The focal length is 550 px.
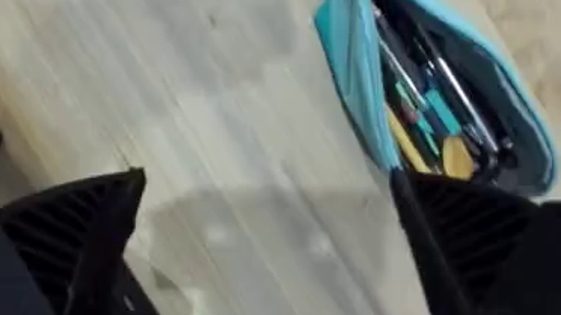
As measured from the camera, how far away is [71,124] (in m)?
0.456

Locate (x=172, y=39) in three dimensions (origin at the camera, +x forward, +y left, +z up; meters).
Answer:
(0.462, 0.092, 0.100)

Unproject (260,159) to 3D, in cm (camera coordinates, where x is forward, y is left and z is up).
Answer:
(47.5, 1.8, -0.1)

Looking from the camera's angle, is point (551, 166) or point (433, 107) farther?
point (433, 107)

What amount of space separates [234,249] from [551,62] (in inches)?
12.90

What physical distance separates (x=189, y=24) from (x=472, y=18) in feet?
0.819

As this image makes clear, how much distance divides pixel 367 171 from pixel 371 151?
0.030m

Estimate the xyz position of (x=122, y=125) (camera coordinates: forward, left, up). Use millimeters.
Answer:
(461, 133, 27)

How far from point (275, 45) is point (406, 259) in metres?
0.220

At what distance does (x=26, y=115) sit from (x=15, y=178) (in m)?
0.054

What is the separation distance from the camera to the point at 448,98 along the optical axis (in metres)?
0.455

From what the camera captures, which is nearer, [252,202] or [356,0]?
[356,0]

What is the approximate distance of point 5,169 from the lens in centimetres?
45.2

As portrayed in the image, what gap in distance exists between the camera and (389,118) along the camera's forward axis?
45.3cm

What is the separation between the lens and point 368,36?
15.38 inches

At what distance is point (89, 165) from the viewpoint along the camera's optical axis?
459 millimetres

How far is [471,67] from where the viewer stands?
0.429m

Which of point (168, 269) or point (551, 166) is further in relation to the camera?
point (168, 269)

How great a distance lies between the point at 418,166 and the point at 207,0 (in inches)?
8.86

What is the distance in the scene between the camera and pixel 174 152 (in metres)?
0.467

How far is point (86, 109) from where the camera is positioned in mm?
457
